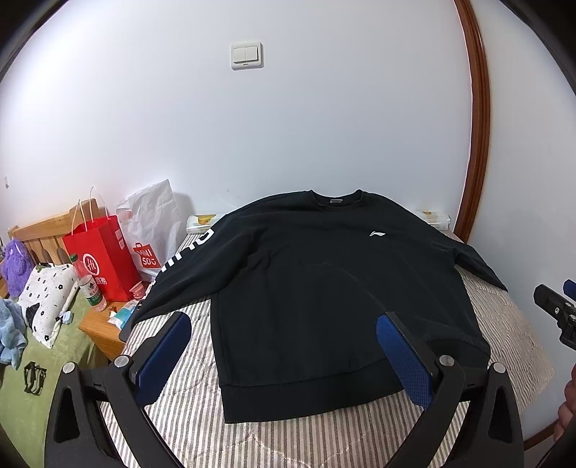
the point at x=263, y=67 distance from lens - 0.472 m
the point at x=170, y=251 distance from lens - 0.640 m
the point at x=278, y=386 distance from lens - 0.264 m
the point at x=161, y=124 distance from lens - 0.540 m
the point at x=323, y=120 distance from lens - 0.562 m
